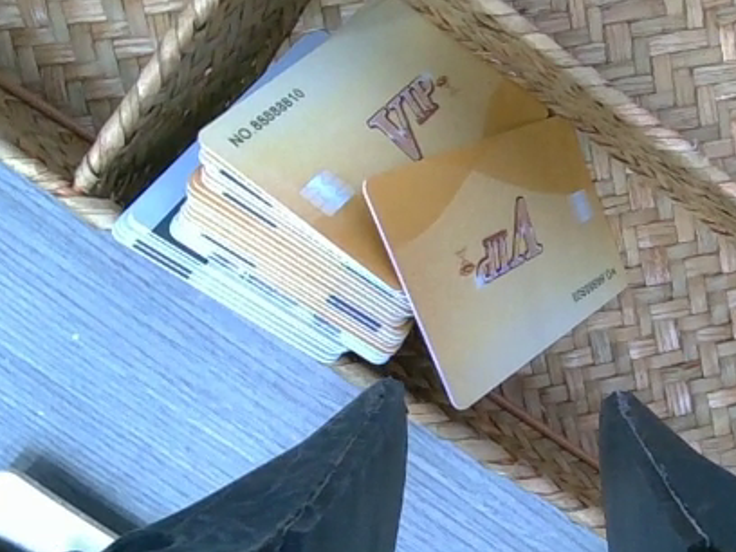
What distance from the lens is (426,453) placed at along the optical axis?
24.1cm

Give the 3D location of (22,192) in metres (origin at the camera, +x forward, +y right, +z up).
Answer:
(0.243, -0.096, 0.023)

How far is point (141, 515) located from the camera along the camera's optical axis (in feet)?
0.828

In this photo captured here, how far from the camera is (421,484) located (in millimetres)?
242

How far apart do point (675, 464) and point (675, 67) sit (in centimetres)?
15.8

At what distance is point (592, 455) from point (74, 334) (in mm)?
159

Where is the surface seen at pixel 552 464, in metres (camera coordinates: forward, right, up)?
(0.208, 0.051, -0.052)

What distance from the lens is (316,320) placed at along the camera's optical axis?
0.568 feet

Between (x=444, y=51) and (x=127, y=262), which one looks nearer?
(x=444, y=51)

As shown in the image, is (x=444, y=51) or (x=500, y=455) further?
(x=444, y=51)

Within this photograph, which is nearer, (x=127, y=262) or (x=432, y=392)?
(x=432, y=392)

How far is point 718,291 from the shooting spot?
22.4 centimetres

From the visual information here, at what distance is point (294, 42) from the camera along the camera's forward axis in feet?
0.748

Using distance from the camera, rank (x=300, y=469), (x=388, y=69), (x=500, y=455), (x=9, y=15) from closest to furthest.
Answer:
(x=300, y=469), (x=500, y=455), (x=388, y=69), (x=9, y=15)

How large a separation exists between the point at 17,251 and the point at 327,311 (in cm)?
11.7

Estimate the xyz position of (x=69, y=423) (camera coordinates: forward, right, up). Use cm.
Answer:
(25.1, -8.7, -4.4)

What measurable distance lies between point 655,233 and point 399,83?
0.289ft

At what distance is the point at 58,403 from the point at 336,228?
125mm

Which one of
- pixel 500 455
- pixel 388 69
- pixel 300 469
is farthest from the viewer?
pixel 388 69

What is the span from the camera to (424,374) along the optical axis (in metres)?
0.189

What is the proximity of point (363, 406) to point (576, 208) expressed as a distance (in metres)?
0.109

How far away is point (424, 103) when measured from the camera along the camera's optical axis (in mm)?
200

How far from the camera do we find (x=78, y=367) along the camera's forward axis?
24.8 cm
